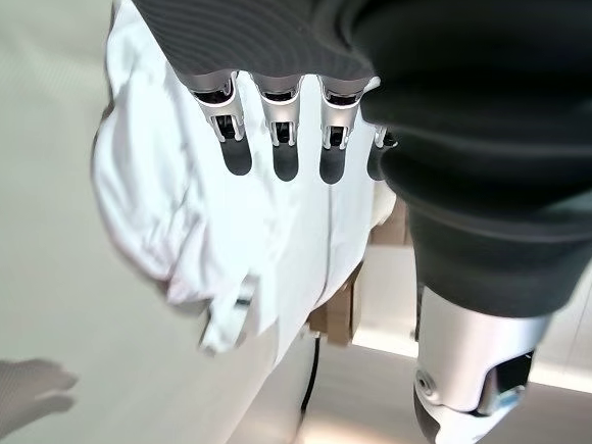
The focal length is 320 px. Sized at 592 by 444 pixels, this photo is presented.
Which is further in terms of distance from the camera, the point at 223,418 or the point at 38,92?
the point at 223,418

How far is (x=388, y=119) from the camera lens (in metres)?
0.060

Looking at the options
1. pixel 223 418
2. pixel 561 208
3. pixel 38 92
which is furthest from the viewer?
pixel 223 418

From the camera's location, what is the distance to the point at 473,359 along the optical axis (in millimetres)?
60

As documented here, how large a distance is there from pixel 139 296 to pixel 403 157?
1.027 feet

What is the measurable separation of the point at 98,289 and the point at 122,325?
45 millimetres

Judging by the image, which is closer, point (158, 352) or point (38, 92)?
point (38, 92)

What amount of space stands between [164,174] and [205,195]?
0.129 feet

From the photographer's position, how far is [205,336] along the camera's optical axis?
0.391 metres

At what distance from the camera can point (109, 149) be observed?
267mm

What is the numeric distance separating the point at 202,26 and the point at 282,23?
0.064 ft

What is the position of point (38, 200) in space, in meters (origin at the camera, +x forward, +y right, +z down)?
(0.232, -0.182, -0.015)

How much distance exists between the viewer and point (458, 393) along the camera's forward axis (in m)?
0.063

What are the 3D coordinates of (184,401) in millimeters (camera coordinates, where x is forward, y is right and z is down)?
(382, -136, 221)

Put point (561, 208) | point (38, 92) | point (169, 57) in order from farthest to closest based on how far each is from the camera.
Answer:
point (38, 92), point (169, 57), point (561, 208)

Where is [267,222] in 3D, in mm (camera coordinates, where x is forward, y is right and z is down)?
(440, -37, 0)

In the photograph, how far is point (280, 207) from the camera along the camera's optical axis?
0.487m

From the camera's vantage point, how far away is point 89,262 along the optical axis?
0.265m

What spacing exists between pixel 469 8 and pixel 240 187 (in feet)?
1.082

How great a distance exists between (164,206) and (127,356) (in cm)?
15.0

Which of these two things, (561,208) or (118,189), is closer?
(561,208)

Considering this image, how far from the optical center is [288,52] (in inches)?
3.16

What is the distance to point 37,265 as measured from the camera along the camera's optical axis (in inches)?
9.24
